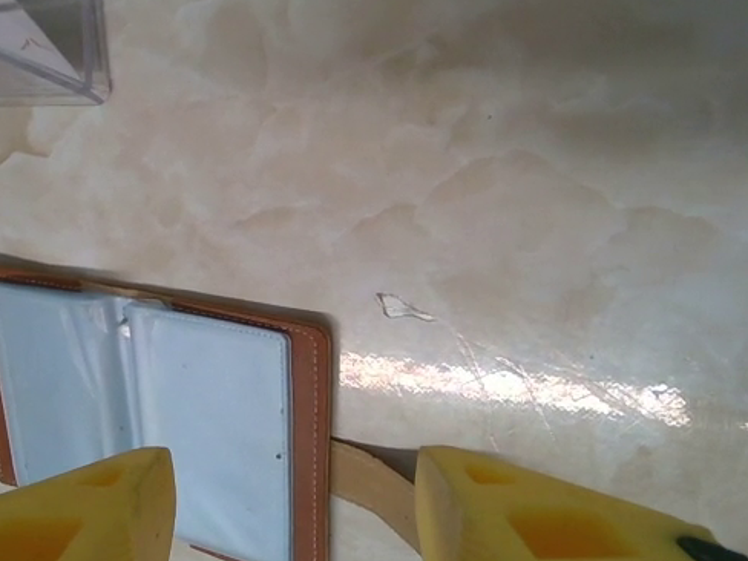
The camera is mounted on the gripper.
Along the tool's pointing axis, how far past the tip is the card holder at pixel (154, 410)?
10.2 cm

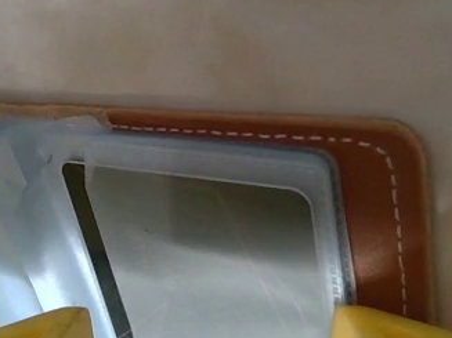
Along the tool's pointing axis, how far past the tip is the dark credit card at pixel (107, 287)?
3.3 cm

